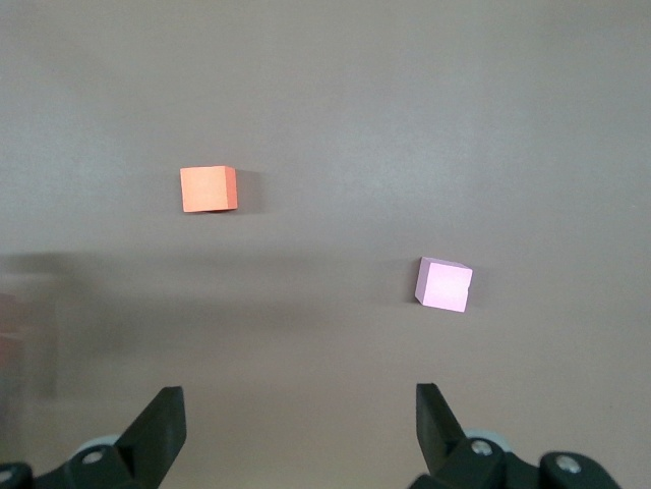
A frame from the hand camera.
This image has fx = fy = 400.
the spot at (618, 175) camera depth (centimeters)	57.8
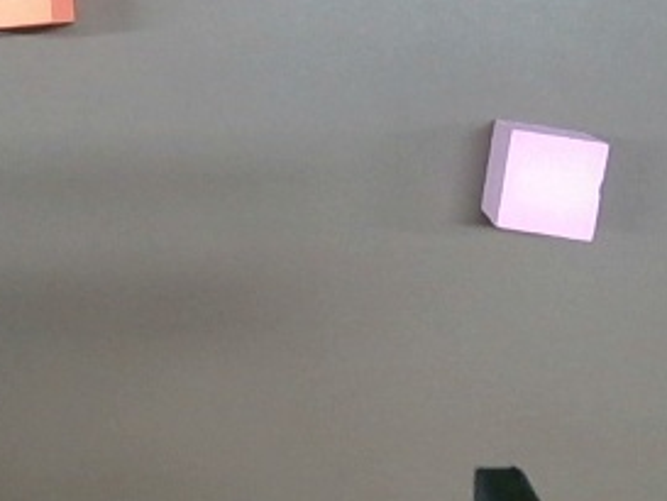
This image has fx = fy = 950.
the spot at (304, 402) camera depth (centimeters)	67.9
